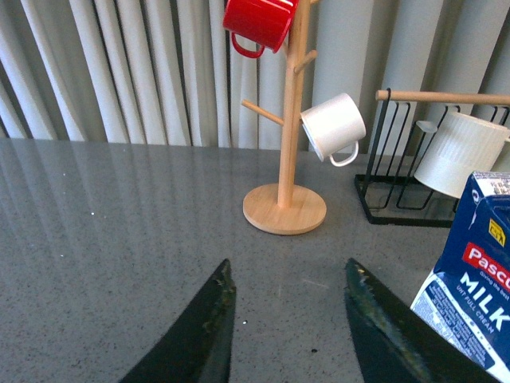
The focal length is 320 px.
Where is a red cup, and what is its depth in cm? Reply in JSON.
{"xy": [263, 21], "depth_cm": 32.8}
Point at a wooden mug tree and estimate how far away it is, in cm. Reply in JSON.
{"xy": [284, 207], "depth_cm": 48.6}
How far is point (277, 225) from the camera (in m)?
0.45
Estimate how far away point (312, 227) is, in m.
0.45
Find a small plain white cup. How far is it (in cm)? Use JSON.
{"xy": [468, 143], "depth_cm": 39.8}
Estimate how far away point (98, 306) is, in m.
0.33
